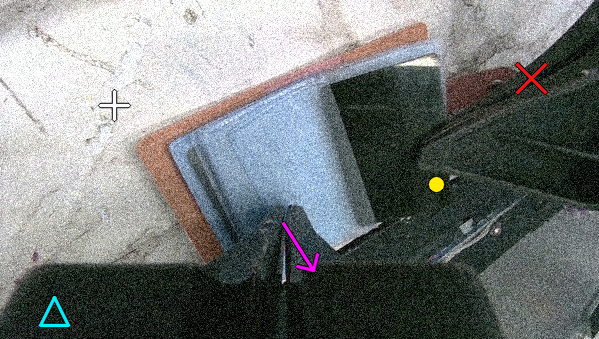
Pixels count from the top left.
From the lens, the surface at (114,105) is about 4 in away.
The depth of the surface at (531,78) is 5 in.
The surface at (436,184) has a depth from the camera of 6 in.
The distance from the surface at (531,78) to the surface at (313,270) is 6 in.
